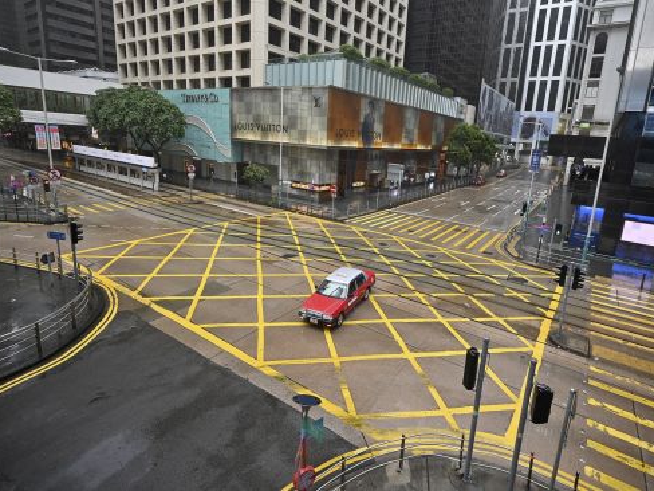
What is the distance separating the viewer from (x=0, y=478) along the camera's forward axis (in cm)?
887

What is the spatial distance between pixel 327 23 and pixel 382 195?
95.0 ft

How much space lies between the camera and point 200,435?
10.0 metres

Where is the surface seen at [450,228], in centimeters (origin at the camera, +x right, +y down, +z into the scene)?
(1073, -144, 3476)

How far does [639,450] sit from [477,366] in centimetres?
584

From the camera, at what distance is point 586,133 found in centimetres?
5683

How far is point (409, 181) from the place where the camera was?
63184 mm

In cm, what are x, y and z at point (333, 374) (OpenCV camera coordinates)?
(22, 390, 1253)

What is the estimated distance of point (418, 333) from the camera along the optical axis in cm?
1525

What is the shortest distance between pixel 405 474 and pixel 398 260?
658 inches

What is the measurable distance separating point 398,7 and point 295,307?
7583 cm

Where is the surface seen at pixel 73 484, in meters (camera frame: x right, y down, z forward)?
(-4.98, 4.74, 8.72)

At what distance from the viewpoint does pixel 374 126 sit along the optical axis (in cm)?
4967

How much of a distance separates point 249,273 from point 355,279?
6.61 meters

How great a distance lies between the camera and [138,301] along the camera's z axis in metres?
17.4

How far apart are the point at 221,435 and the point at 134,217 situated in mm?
26917

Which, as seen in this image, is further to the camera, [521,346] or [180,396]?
[521,346]

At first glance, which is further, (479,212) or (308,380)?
(479,212)

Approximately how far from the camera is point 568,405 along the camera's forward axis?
22.2ft

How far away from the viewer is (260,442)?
32.1ft

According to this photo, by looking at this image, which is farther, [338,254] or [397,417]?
[338,254]

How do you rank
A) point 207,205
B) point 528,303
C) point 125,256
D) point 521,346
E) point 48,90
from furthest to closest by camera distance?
point 48,90 → point 207,205 → point 125,256 → point 528,303 → point 521,346

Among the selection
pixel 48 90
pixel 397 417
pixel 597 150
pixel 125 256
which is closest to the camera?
pixel 397 417
